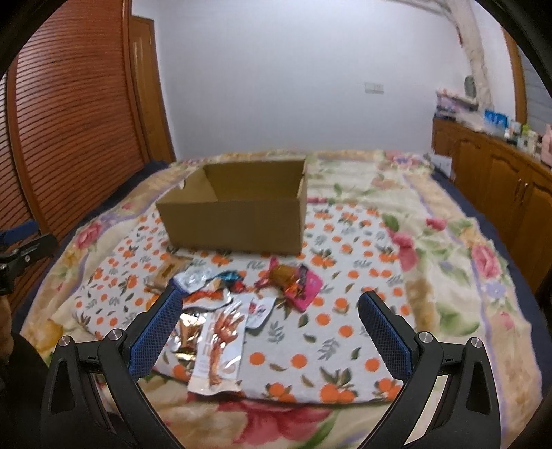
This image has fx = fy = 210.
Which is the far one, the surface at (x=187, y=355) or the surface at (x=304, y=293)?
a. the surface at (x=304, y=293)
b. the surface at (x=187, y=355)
a.
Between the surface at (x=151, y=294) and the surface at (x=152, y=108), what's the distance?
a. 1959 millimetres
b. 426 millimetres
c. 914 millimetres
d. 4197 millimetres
a.
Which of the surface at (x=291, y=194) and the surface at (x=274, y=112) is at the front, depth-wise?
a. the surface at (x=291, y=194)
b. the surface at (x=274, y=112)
a.
